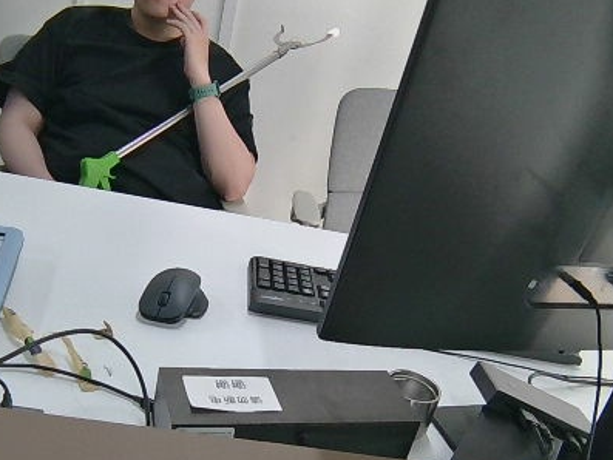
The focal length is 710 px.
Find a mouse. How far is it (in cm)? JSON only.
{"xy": [173, 298], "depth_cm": 81.9}
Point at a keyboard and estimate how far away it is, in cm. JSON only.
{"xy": [283, 287], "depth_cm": 91.8}
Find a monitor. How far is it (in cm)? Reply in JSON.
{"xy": [578, 91], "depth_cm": 50.9}
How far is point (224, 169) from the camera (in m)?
1.513
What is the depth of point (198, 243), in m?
1.020
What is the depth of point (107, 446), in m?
0.474
